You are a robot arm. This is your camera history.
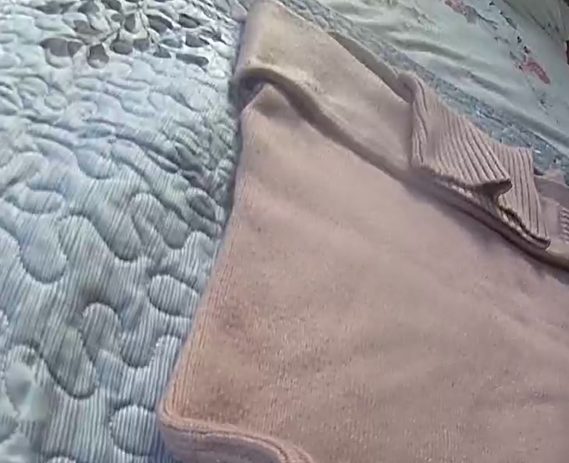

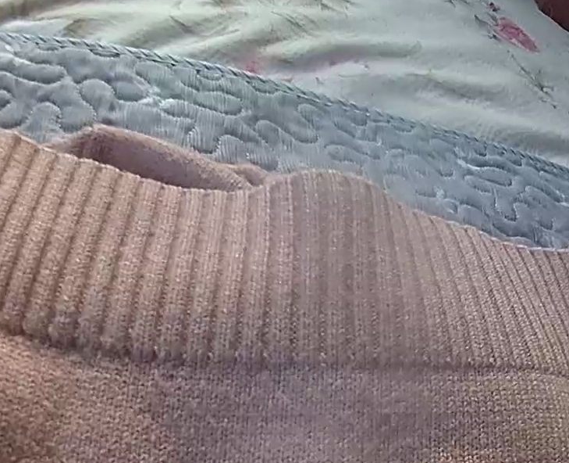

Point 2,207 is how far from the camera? 144 millimeters
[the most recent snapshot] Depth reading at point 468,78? 428 millimeters
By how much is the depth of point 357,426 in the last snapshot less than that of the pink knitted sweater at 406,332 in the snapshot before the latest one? 133 millimeters
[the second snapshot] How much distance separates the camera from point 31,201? 152 millimeters
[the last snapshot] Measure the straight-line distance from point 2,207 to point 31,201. 11 millimeters
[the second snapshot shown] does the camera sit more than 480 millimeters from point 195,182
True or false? false
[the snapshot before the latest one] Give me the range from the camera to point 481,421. 261 millimeters
